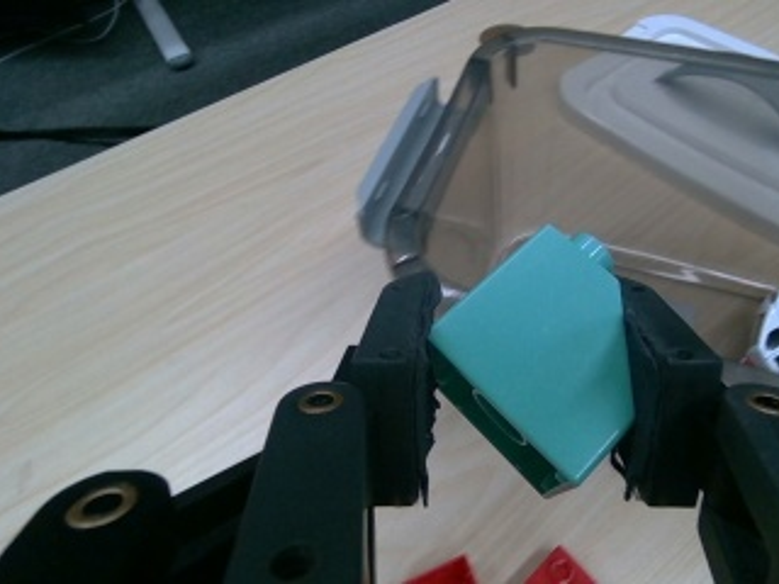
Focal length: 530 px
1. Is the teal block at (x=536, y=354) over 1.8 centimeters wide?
Yes
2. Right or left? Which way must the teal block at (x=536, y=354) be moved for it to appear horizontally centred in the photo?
left
